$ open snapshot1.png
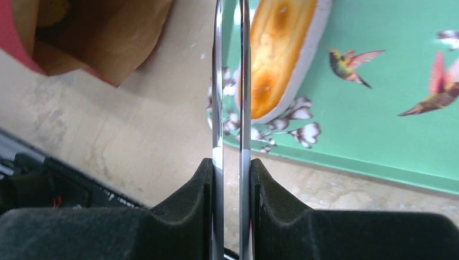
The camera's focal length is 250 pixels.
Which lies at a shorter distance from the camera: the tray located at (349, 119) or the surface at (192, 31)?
the tray located at (349, 119)
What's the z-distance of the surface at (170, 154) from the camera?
around 36.0 centimetres
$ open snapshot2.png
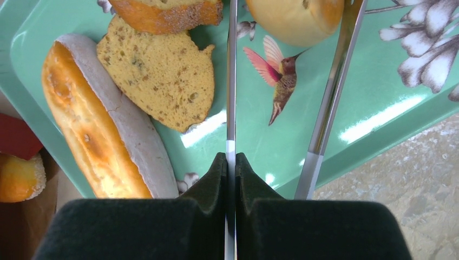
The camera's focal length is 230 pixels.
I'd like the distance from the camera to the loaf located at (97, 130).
around 19.2 centimetres
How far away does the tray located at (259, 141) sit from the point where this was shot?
around 20.9 centimetres
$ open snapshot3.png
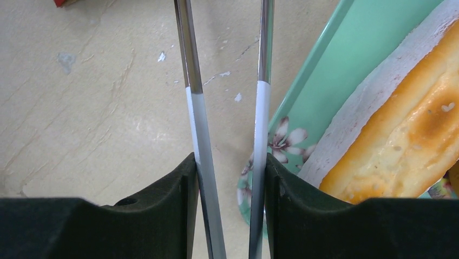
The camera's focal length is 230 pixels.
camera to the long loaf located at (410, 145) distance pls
around 14.0 centimetres
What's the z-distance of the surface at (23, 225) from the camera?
around 3.2 centimetres
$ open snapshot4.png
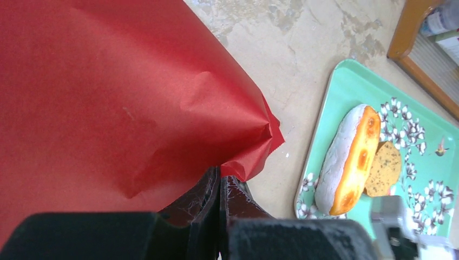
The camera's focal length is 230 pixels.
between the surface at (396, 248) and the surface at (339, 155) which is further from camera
the surface at (339, 155)
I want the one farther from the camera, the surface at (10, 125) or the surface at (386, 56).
the surface at (386, 56)
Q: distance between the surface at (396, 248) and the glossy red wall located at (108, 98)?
around 27.1 centimetres
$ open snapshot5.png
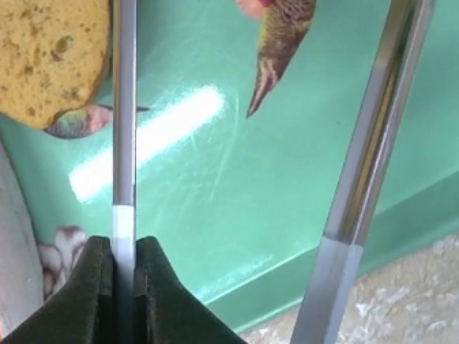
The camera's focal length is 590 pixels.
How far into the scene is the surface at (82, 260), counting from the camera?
around 12.1 centimetres
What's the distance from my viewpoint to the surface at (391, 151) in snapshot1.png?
around 25.1 centimetres
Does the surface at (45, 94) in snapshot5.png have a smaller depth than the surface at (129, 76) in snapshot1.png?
yes
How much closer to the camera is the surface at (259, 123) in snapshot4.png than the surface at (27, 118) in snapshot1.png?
31.2 centimetres
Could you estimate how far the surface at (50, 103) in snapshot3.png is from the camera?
around 20.7 centimetres
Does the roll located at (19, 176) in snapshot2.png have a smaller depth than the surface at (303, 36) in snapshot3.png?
no
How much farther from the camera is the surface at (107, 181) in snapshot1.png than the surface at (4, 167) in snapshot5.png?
17.7 centimetres
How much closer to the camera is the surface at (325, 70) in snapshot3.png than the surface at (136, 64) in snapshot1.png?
17.5 centimetres
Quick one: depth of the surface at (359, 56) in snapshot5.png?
around 19.7 centimetres
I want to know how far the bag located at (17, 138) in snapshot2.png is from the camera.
around 24.1 centimetres
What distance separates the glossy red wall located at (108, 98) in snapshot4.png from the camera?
around 20.7 centimetres
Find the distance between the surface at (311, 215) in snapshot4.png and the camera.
around 39.7 centimetres
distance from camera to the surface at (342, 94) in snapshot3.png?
around 18.2 centimetres
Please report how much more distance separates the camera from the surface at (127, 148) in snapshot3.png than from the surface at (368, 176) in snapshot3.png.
around 6.4 centimetres
